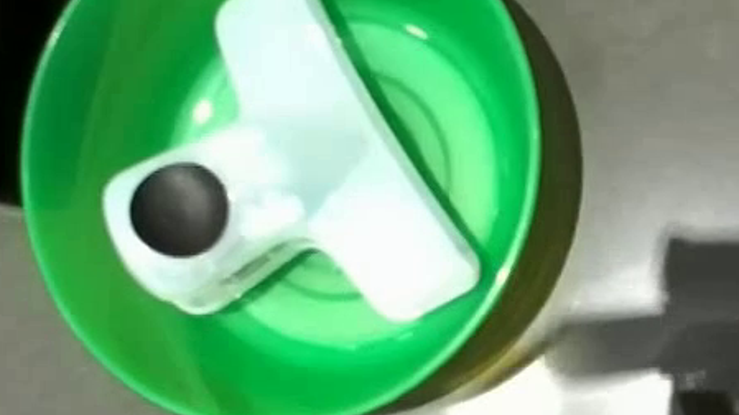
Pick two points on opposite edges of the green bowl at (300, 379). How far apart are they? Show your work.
Real span ≈ 13.2 cm
Edges: (23, 204), (571, 99)
Span in pixels = √((571 − 23)² + (204 − 99)²) = 558 px
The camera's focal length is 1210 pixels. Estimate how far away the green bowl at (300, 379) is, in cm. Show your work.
Depth = focal length × real span / span in pixels = 1210 × 13.2 / 558 = 28.6 cm
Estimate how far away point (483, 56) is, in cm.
28.3
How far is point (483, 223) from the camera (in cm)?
29.7
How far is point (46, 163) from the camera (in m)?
0.283
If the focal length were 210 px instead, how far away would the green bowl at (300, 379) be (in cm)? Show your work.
Depth = focal length × real span / span in pixels = 210 × 13.2 / 558 = 5.0 cm
